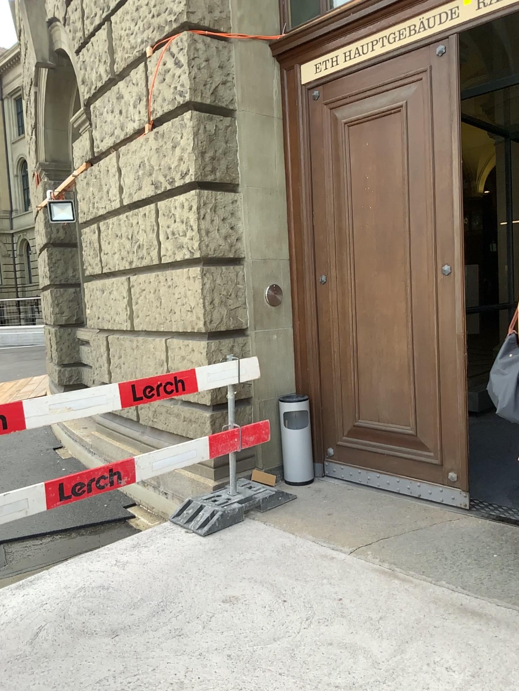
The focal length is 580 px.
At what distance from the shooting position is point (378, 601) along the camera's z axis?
259cm

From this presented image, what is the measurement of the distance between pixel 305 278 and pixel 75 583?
247 centimetres

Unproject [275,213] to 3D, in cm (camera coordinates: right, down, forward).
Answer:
(11, -95, 422)

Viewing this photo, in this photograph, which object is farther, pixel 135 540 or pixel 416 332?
pixel 416 332

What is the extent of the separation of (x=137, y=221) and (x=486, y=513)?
3.29 m

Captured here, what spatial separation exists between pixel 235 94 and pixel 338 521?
2941 millimetres

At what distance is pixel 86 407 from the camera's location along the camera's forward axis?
122 inches

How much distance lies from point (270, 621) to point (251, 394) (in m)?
1.91

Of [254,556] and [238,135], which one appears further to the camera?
[238,135]

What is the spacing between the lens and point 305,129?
409 cm

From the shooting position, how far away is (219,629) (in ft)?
8.17

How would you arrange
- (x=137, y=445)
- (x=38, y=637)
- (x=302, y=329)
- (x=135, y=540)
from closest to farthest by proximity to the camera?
(x=38, y=637)
(x=135, y=540)
(x=302, y=329)
(x=137, y=445)

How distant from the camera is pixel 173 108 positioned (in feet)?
13.1

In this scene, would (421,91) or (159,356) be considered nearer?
(421,91)

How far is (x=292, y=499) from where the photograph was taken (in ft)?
12.7

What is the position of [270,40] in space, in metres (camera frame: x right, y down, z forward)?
(0.07, -2.16, 4.12)

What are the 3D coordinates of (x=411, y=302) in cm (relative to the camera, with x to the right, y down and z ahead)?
(95, -26, 367)

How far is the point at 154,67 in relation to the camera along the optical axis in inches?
163

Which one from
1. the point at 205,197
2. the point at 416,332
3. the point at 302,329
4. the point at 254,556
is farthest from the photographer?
the point at 302,329

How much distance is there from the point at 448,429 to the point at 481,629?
4.36 ft

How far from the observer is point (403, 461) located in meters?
3.81

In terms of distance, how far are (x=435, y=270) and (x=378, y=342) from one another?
0.63 meters

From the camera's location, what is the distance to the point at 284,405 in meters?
4.14
